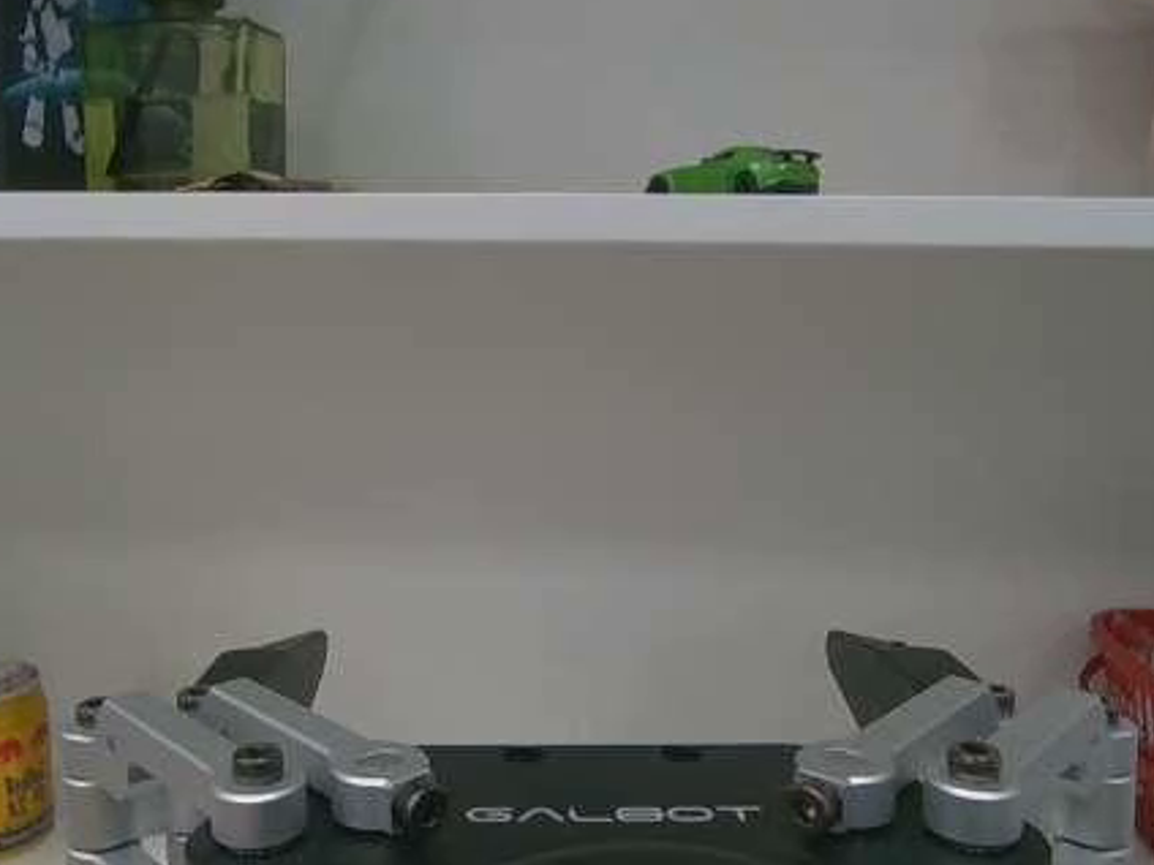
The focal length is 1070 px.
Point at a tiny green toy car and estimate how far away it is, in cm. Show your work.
Pixel: (747, 172)
Edges: (670, 171), (820, 171)
Apparent size = 820 - 670 = 150 px
Actual size: about 6.7 cm
Depth = focal length * actual size / apparent size = 1070 * 6.7 / 150 = 47.8 cm
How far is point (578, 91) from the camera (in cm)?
63.3
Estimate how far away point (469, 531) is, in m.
0.676
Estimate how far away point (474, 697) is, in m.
0.690
